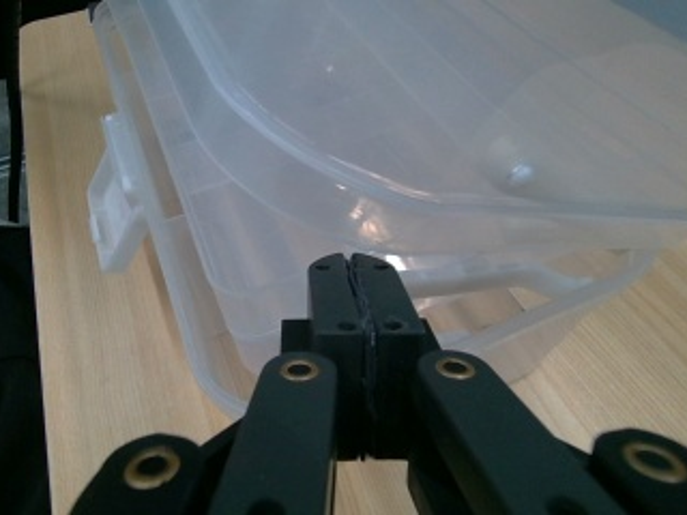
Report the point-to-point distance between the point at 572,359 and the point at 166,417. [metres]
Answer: ~0.224 m.
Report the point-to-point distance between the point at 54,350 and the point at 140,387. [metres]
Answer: ~0.061 m.
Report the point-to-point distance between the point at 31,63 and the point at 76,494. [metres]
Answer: ~0.430 m.
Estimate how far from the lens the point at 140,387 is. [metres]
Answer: ~0.251 m.
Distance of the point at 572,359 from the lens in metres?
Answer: ~0.269 m.
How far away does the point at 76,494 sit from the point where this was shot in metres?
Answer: ~0.217 m.
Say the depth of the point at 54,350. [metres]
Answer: ~0.263 m.
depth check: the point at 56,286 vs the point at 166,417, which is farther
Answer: The point at 56,286.
